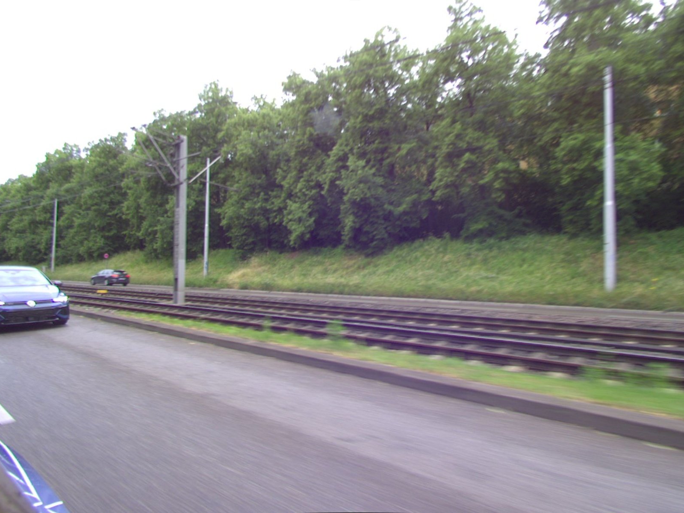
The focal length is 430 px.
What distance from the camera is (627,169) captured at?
19077mm

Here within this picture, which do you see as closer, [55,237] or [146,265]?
[146,265]

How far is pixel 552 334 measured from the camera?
9912mm

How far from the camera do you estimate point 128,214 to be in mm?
49851

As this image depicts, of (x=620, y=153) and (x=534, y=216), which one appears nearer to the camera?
(x=620, y=153)

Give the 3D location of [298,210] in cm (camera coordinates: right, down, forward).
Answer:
(-320, -332, 3206)

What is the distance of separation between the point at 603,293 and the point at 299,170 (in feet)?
78.0

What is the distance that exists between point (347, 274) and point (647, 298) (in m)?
17.0

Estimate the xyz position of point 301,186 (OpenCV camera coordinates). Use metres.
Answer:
(-3.13, -5.32, 33.40)

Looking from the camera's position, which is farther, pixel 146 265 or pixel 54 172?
pixel 54 172

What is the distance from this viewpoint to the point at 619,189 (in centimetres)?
1904

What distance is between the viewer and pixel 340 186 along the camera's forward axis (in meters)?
34.5

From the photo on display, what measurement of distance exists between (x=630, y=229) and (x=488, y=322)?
1575cm

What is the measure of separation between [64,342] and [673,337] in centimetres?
1303

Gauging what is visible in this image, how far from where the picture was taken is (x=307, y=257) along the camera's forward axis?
108ft

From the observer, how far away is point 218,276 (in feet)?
121

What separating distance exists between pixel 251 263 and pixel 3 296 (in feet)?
85.7

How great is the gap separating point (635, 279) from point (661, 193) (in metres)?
13.9

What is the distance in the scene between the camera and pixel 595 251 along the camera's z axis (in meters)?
21.8

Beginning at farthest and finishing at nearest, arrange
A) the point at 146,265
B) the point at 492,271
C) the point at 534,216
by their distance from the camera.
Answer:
the point at 146,265 > the point at 534,216 > the point at 492,271

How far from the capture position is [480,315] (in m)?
13.3

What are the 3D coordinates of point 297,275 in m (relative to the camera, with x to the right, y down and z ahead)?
(-3.12, 1.34, 30.69)

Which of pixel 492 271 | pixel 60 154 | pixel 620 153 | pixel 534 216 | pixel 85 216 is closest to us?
pixel 620 153
